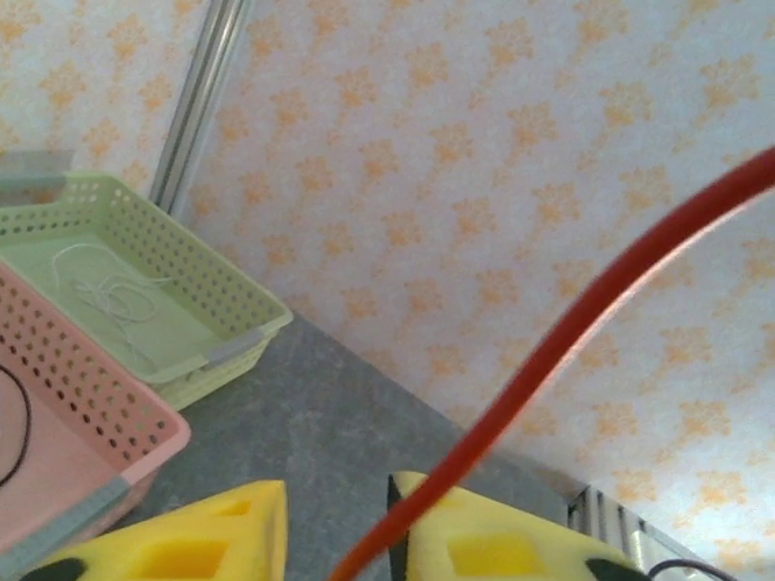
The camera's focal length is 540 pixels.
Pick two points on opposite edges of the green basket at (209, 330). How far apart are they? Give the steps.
Actual size ≈ 30.1 cm
Opposite edges: (12, 179), (247, 370)
Apparent size = √((247 - 12)² + (370 - 179)²) = 303 px
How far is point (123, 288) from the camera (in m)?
0.59
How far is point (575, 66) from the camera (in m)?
0.57
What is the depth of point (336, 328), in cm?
78.4
